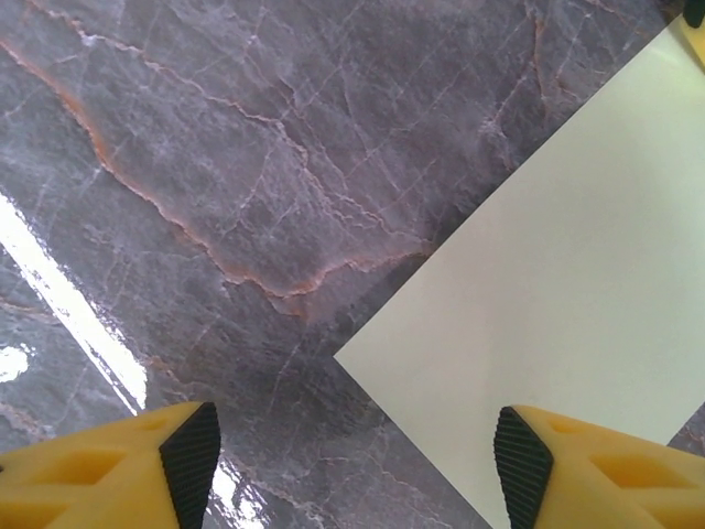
Q: Checking alignment with the paper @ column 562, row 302: does the arm go left or right? Use a full sentence.
A: Relative to the gripper, the paper is on the right.
Q: The paper: still ahead of the fingertips after they advance 0.1 m in the direction they face?
A: No
